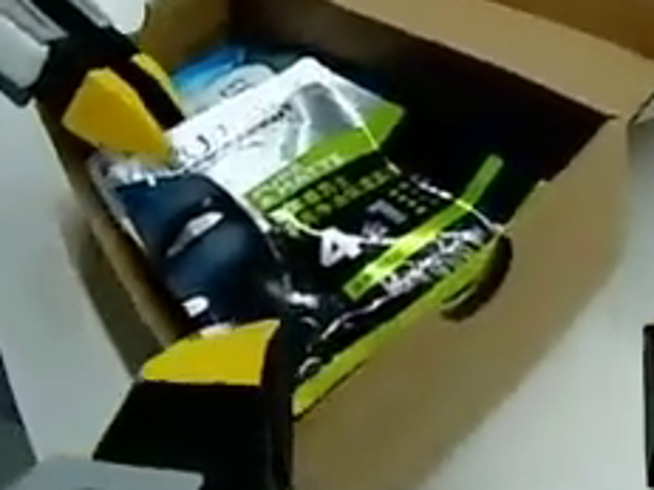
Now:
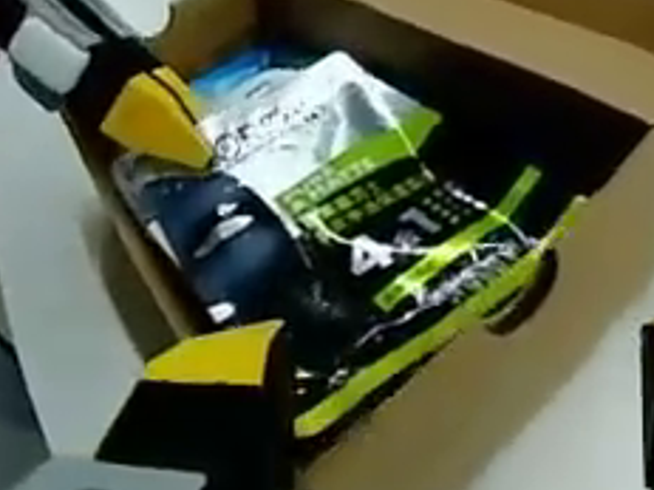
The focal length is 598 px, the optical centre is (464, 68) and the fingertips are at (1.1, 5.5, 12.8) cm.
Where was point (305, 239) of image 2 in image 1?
[274, 233]
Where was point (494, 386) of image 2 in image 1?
[454, 373]
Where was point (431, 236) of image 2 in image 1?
[398, 226]
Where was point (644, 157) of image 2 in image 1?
[599, 148]
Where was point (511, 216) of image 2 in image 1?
[475, 205]
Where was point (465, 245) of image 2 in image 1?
[431, 234]
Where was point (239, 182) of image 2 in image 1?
[209, 180]
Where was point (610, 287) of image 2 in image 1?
[570, 277]
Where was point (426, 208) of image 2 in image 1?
[392, 199]
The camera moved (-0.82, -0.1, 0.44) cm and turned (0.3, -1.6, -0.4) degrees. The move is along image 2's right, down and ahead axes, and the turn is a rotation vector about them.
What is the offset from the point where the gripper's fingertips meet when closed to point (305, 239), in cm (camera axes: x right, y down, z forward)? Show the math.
Same point in image 1: (274, 233)
Lens distortion: too large to triangulate
Depth by eye ≈ 19.4 cm
Right of the camera ≈ -5.5 cm
Down from the camera ≈ 5.9 cm
From the fingertips = (right, down, depth) - fingertips = (-5.5, 5.9, 19.4) - (1.1, 5.5, 12.8) = (-6.6, 0.4, 6.6) cm
Would closing now pinch that exact spot? no
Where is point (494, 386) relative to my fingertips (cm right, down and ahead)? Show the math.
Same point in image 1: (454, 373)
Lens distortion: too large to triangulate
Depth by eye ≈ 15.4 cm
Right of the camera ≈ 0.8 cm
Down from the camera ≈ 9.1 cm
From the fingertips = (right, down, depth) - fingertips = (0.8, 9.1, 15.4) - (1.1, 5.5, 12.8) = (-0.3, 3.6, 2.6) cm
Would closing now pinch that exact spot? no
